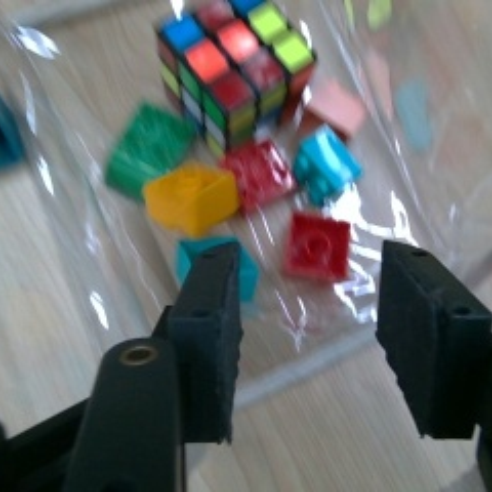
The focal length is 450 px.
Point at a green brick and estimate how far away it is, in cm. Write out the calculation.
Pixel: (152, 148)
Edge pixels: (123, 194), (172, 115)
Size in pixels = √((172 - 123)² + (194 - 115)²) = 93 px
Actual size ≈ 4.9 cm
Depth = focal length × actual size / size in pixels = 450 × 4.9 / 93 = 23.7 cm
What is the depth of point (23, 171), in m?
0.24
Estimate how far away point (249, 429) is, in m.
0.23
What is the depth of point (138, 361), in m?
0.07
